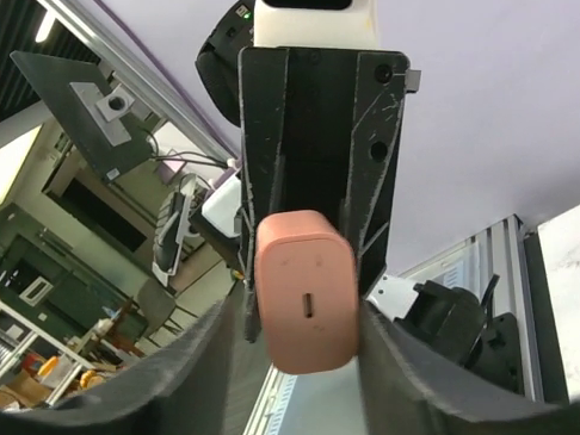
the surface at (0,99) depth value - 3.817 metres.
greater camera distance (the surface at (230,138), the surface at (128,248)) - The surface at (128,248).
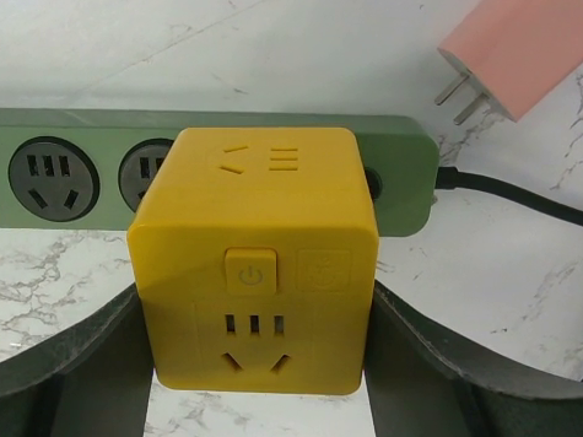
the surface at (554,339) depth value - 0.274 metres.
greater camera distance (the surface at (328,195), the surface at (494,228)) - The surface at (494,228).
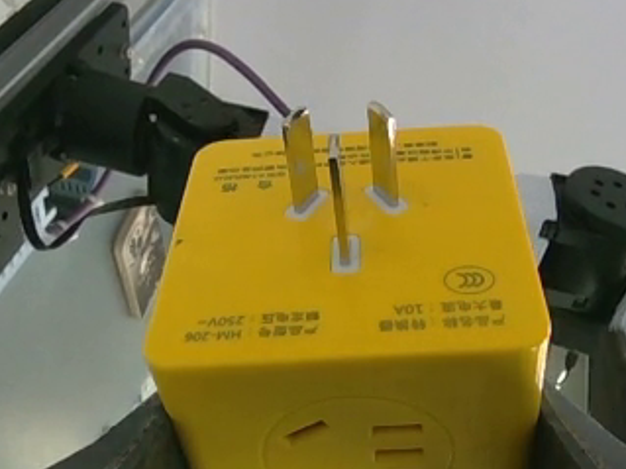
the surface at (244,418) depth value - 0.115 metres.
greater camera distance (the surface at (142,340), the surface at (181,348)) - The surface at (142,340).
